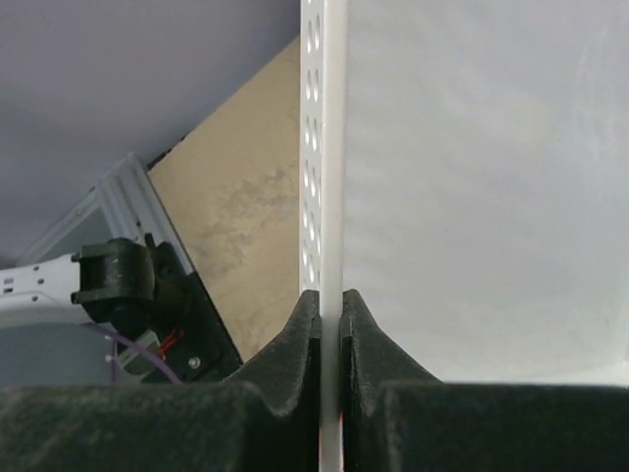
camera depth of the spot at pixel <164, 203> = 0.72 metres
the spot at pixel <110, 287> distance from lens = 0.49 metres
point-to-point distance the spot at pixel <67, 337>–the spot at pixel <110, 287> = 0.28 metres
